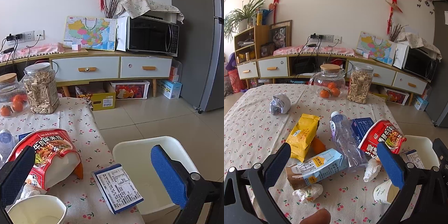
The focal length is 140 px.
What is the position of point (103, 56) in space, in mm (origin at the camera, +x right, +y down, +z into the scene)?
(-54, -383, 937)

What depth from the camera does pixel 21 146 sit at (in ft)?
0.684

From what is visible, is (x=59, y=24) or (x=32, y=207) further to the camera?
(x=59, y=24)

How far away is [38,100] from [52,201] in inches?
13.41

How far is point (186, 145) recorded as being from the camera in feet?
2.548

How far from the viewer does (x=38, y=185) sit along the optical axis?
0.176 meters

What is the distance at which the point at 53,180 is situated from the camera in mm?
192

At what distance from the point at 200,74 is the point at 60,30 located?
122.2 cm

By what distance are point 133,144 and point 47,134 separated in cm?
26.2

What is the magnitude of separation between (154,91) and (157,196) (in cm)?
98.9

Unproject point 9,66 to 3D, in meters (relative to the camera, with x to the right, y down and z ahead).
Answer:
(-0.748, -0.340, 0.812)

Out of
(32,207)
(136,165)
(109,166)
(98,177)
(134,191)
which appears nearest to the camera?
(32,207)

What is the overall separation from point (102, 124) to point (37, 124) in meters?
0.572

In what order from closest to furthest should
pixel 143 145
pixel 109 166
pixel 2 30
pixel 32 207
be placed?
pixel 32 207 < pixel 109 166 < pixel 143 145 < pixel 2 30

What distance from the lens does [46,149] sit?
0.213 meters

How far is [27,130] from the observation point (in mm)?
347

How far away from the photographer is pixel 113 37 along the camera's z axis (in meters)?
1.031

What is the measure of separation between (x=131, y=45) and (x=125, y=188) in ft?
2.984

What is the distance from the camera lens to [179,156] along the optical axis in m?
0.401

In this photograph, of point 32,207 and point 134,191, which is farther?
point 134,191

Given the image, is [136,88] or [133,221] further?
[136,88]

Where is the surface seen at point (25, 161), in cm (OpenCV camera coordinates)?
(-6.0, 3.5, 8.2)

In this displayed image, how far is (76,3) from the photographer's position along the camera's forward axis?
890 mm
